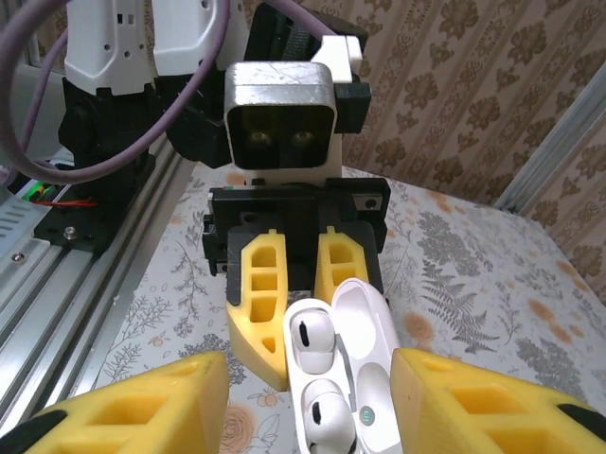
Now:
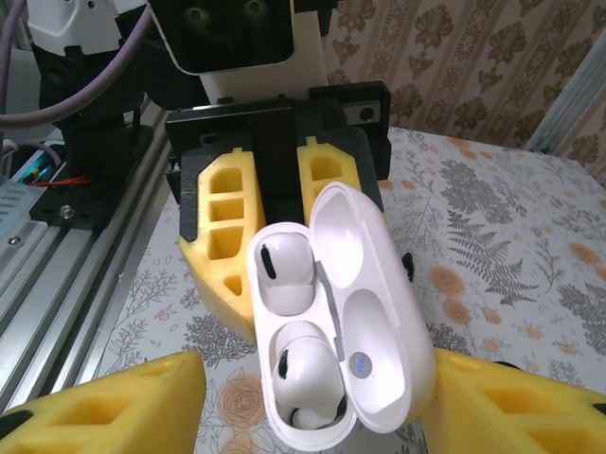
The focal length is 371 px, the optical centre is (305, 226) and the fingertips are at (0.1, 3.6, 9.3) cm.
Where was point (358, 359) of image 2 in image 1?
[365, 411]
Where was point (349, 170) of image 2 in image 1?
[359, 256]
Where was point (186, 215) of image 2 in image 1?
[232, 283]
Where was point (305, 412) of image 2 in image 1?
[324, 448]
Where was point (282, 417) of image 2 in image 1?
[308, 450]
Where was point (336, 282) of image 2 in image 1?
[352, 353]
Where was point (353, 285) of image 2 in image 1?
[366, 358]
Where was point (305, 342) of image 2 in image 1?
[329, 396]
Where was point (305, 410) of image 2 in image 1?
[324, 447]
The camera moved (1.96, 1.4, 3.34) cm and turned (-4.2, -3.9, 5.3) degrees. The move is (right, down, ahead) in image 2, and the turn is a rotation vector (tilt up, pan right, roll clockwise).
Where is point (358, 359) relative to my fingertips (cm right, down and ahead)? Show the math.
Match in image 1: (365, 411)
Lens distortion: small
Without the rotation = (365, 411) rotated by (4.2, 3.9, -5.3) degrees = (404, 373)
Disparity in x = 404 - 358 = 46 px
Pixels from centre = 404 - 305 = 99 px
Depth = (focal length × move right - pixels from centre × move ahead) / disparity = (371 × 1.96 - 99 × 3.34) / 46 = (727.16 - 330.66) / 46 = 396.5 / 46 = 8.6 cm
Right of the camera = (x - centre x) × depth / focal length = (358 - 305) × 8.6 / 371 = 1.2 cm
Down from the camera = (y - centre y) × depth / focal length = (359 - 226) × 8.6 / 371 = 3.1 cm
Offset = (right, down, depth) - fingertips = (1.2, 3.1, 8.6) - (0.1, 3.6, 9.3) = (1.1, -0.5, -0.7) cm
Is that point where the fingertips would close? yes
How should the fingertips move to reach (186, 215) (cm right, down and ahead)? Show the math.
Match in image 1: (232, 283)
Lens distortion: small
Without the rotation = (232, 283) rotated by (4.2, 3.9, -5.3) degrees = (263, 260)
Disparity in x = 263 - 186 = 77 px
Pixels from centre = 263 - 305 = -42 px
Depth = (focal length × move right - pixels from centre × move ahead) / disparity = (371 × 1.96 - (-42) × 3.34) / 77 = (727.16 - (-140.28)) / 77 = 867.44 / 77 = 11.3 cm
Right of the camera = (x - centre x) × depth / focal length = (186 - 305) × 11.3 / 371 = -3.6 cm
Down from the camera = (y - centre y) × depth / focal length = (215 - 226) × 11.3 / 371 = -0.3 cm
Offset = (right, down, depth) - fingertips = (-3.6, -0.3, 11.3) - (0.1, 3.6, 9.3) = (-3.7, -3.9, 2.0) cm
Is that point where the fingertips would close? no
